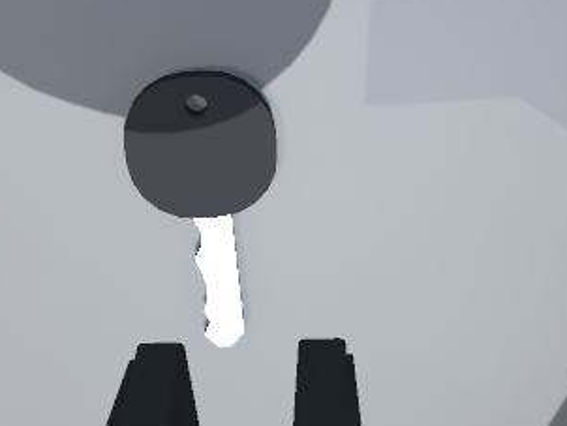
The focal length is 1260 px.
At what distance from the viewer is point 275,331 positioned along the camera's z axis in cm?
24.9

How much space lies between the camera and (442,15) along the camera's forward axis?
22.4cm

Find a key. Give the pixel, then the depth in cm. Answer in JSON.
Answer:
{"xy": [205, 171], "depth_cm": 23.2}

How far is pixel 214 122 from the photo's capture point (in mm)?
228

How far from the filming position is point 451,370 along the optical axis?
0.829 feet
